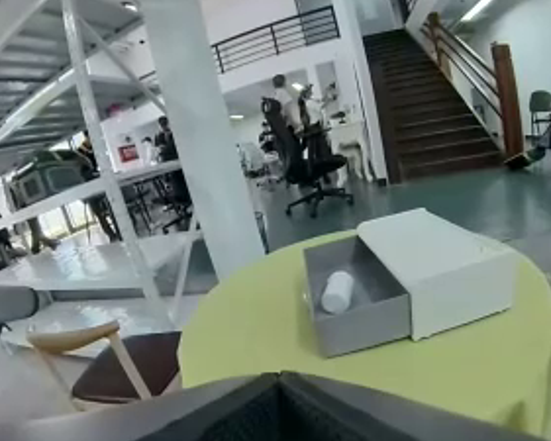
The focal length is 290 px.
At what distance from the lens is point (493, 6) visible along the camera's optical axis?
143.42 inches

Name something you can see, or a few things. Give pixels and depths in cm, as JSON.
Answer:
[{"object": "shallow grey drawer-style box", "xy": [361, 316], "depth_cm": 32.1}]

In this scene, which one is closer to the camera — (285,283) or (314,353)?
(314,353)

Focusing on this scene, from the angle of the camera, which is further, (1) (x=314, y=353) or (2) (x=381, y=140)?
(2) (x=381, y=140)

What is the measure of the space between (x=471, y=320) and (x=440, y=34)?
17.774ft

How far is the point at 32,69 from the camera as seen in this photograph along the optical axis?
1447mm

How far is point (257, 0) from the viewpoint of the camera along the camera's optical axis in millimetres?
6544

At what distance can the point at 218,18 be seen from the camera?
6.843 m

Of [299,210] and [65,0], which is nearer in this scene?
[65,0]

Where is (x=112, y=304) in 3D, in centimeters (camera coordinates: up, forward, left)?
(-65.3, 210.7, 127.4)

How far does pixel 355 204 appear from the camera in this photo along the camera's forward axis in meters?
2.667

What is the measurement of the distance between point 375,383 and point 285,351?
0.130 m

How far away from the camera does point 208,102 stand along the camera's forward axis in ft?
4.657

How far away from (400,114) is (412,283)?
4.194 meters

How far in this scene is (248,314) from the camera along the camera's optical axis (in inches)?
19.20

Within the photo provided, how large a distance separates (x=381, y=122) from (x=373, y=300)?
2935mm

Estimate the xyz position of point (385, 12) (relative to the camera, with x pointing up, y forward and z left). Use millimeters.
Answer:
(5338, 6438, -2770)

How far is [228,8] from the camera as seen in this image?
6729 millimetres
